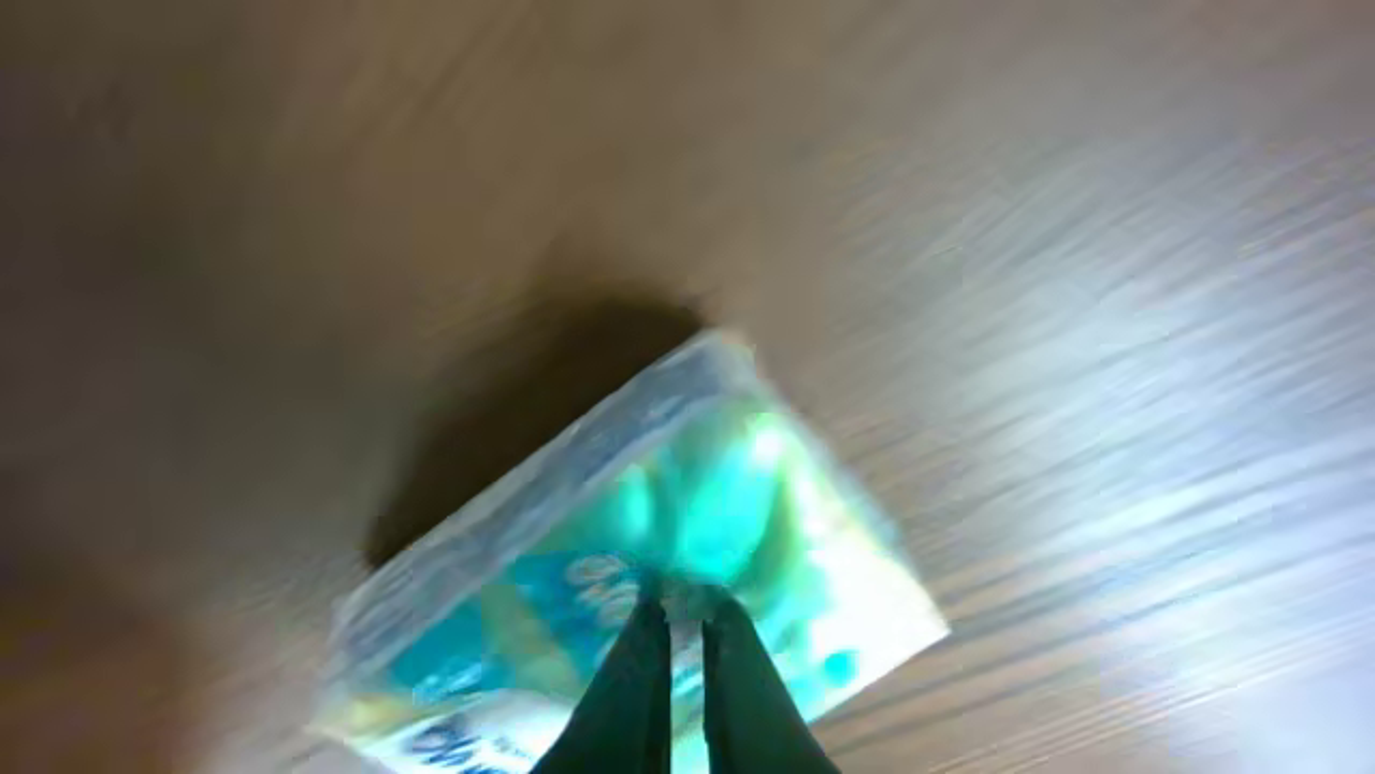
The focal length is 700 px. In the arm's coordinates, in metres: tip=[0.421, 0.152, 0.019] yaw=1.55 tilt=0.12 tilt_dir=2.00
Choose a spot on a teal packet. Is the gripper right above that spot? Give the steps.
Teal packet: pixel (684, 497)
Where the gripper would land: (678, 635)
Offset right in the picture ≈ 0.001 m
Offset up in the picture ≈ 0.019 m
Picture right, in the arm's axes = (cos(yaw), sin(yaw)) = (cos(1.55), sin(1.55)) = (0.021, 1.000)
Picture up, in the arm's axes = (-sin(yaw), cos(yaw)) = (-1.000, 0.021)
Move = offset right × picture right + offset up × picture up = 0.001 × (0.021, 1.000) + 0.019 × (-1.000, 0.021) = (-0.019, 0.001) m
Goal = tip + move = (0.421, 0.152) + (-0.019, 0.001) = (0.402, 0.153) m
Length of the move = √((-0.019)² + 0.001²) = 0.019 m
Lined up (within 0.02 m)? 0.019 < 0.02, so yes
